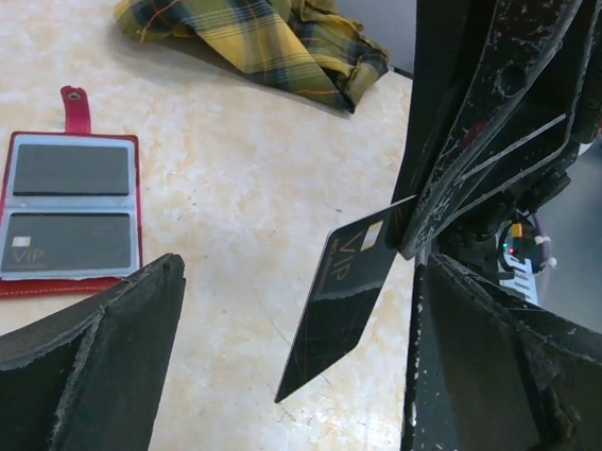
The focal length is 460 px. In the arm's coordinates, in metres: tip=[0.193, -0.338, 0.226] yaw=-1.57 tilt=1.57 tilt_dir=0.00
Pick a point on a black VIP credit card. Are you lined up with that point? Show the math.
Black VIP credit card: at (58, 244)
Spot straight below the gripper: (226, 431)
Offset right in the picture ≈ -0.140 m
Offset up in the picture ≈ 0.115 m
Picture right, in the arm's axes = (cos(yaw), sin(yaw)) = (cos(-1.57), sin(-1.57)) = (0.001, -1.000)
Picture up, in the arm's axes = (-sin(yaw), cos(yaw)) = (1.000, 0.001)
Move = offset right · picture right + offset up · picture up = -0.140 · (0.001, -1.000) + 0.115 · (1.000, 0.001) = (0.115, 0.140) m
Target = tip + move = (0.193, -0.338) + (0.115, 0.140) = (0.308, -0.198) m
Length of the move = √(0.115² + 0.140²) = 0.181 m
Lined up (within 0.02 m)? 0.181 ≥ 0.02, so no
